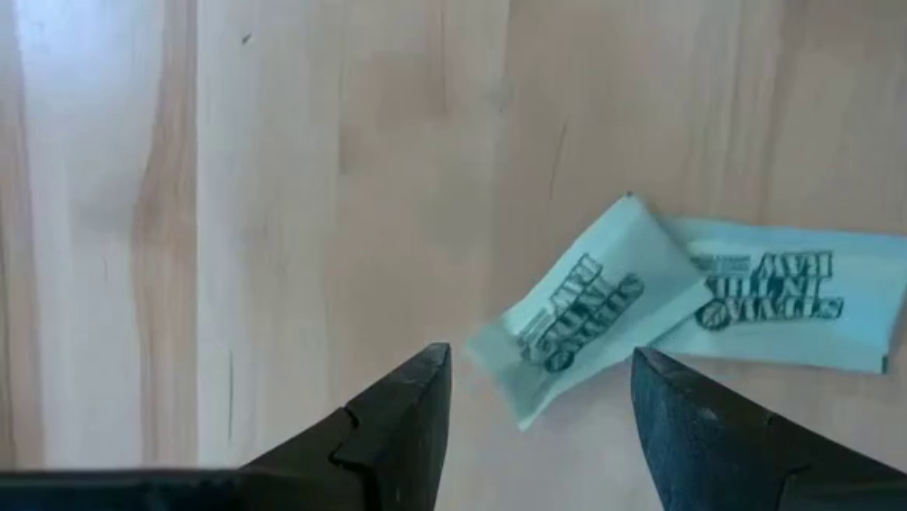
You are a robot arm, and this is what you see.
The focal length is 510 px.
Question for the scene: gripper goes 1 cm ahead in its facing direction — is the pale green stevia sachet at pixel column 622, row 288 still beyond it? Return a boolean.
True
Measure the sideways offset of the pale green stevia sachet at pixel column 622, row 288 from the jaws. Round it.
Right: 2 cm
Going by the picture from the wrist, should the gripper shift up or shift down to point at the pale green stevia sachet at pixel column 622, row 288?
Up
